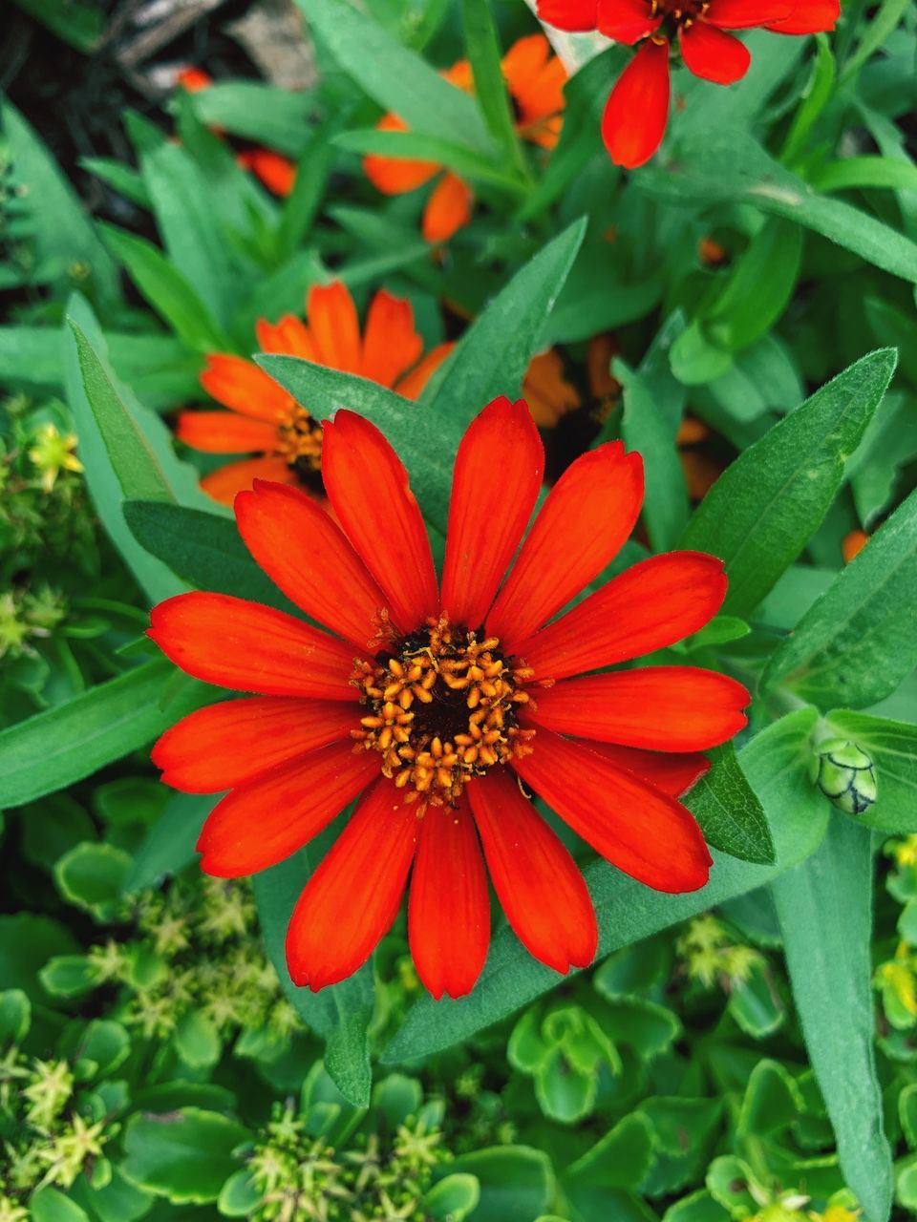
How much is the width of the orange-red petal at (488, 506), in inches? 0.3 in
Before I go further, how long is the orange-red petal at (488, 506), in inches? 0.9 in
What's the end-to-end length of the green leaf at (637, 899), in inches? 2.1 in
